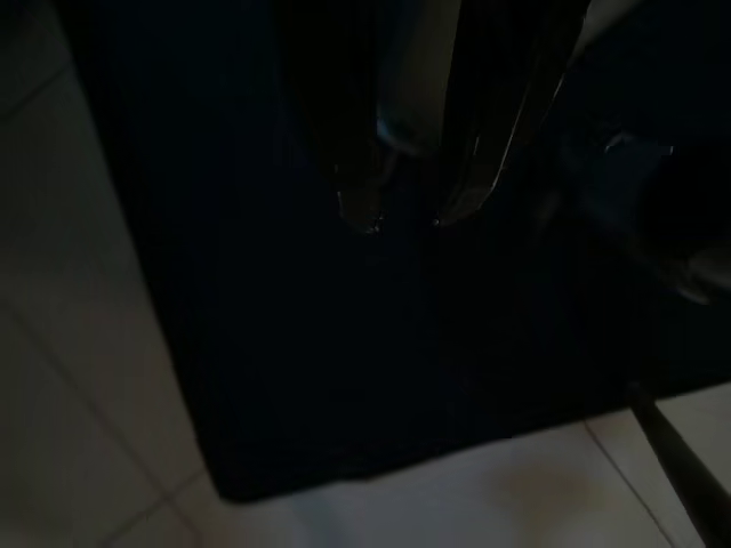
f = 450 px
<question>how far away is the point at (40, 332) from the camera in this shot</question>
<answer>Looks like 80 cm.</answer>
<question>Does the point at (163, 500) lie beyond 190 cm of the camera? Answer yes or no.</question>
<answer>no</answer>
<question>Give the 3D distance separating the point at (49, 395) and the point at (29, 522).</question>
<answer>Roughly 25 cm in a straight line.</answer>
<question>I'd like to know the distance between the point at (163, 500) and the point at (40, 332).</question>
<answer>They're about 37 cm apart.</answer>
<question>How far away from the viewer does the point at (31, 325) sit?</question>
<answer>Maybe 81 cm.</answer>
